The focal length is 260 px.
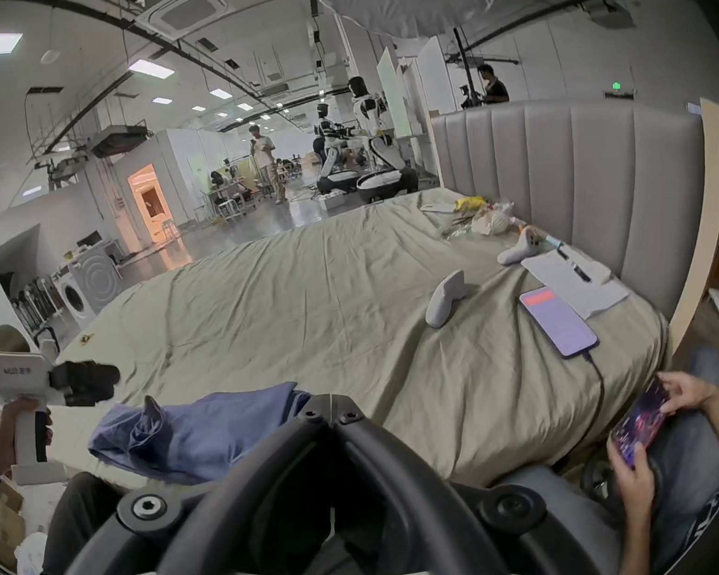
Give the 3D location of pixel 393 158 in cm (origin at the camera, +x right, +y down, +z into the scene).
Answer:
(42.5, -152.8, 289.9)

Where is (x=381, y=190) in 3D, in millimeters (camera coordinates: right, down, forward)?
(269, -1125, 2929)

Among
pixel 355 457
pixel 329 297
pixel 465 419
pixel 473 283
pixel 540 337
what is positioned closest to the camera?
pixel 355 457

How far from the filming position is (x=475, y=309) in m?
0.452

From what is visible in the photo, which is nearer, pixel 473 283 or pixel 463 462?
pixel 463 462

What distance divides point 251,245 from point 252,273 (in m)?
0.364

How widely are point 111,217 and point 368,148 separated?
6757 millimetres

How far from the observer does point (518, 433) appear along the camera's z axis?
0.246 meters

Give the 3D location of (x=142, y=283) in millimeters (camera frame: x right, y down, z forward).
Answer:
(-1210, -20, 1141)

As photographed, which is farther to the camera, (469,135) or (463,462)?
(469,135)

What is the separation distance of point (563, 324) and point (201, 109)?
8.153 m

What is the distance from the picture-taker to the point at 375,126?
259.9 centimetres

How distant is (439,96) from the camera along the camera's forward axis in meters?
2.616

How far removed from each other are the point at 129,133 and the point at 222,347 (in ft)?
24.789

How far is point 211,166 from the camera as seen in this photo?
5795 millimetres

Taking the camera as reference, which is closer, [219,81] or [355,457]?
[355,457]

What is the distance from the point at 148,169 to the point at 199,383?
24.651 feet

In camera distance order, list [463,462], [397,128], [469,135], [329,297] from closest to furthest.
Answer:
[463,462] < [329,297] < [469,135] < [397,128]

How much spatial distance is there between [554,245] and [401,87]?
13.408 feet

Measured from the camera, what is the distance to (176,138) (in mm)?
4867

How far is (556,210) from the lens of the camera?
53.8 centimetres

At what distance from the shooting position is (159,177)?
5.026m

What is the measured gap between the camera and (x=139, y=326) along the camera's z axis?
0.686 metres
